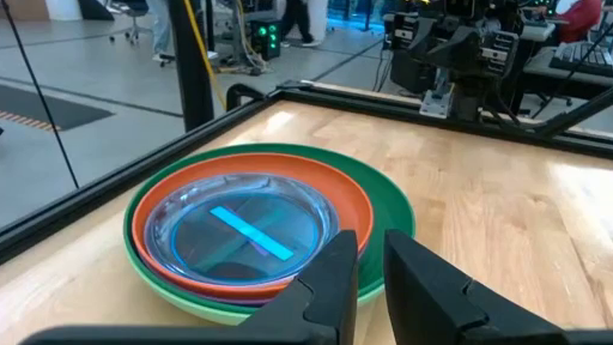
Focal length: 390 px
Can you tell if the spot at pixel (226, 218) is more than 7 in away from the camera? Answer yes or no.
yes
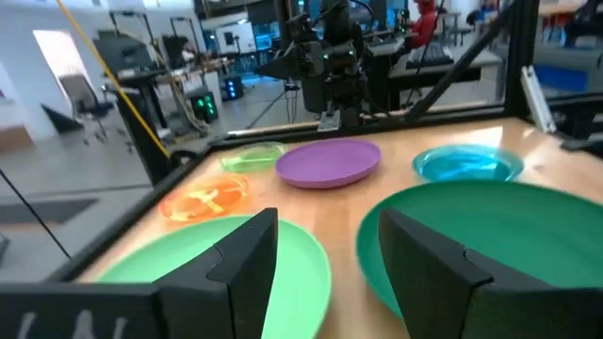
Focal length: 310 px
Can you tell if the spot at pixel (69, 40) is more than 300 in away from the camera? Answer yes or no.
no
